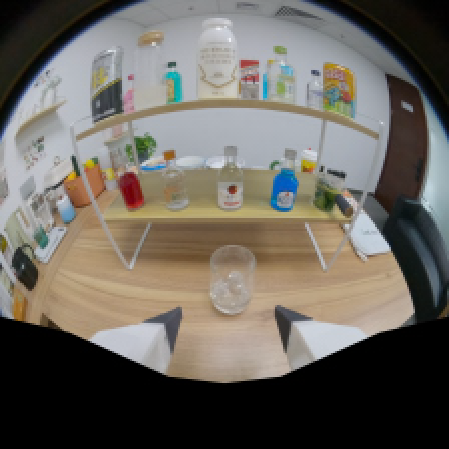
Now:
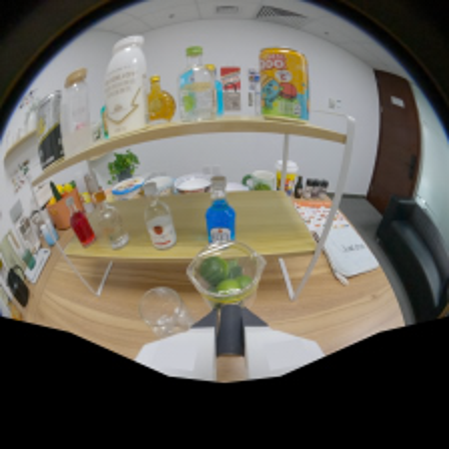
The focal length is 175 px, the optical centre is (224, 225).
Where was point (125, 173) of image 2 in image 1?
[143, 155]
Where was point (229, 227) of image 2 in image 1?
[293, 192]
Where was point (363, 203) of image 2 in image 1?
[371, 201]
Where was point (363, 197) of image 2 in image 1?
[371, 195]
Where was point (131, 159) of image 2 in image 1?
[149, 143]
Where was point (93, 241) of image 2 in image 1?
[141, 205]
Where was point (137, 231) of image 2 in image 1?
[196, 196]
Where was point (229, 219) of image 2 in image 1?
[293, 186]
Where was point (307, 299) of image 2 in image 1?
[336, 271]
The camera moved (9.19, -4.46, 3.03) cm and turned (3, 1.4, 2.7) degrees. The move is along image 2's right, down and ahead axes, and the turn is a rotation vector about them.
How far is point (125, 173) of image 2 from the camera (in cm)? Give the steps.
Same point in image 1: (143, 155)
Lens distortion: too large to triangulate
Estimated depth: about 123.5 cm
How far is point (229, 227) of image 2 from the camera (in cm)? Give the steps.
Same point in image 1: (293, 192)
Lens distortion: too large to triangulate
Estimated depth: about 22.8 cm
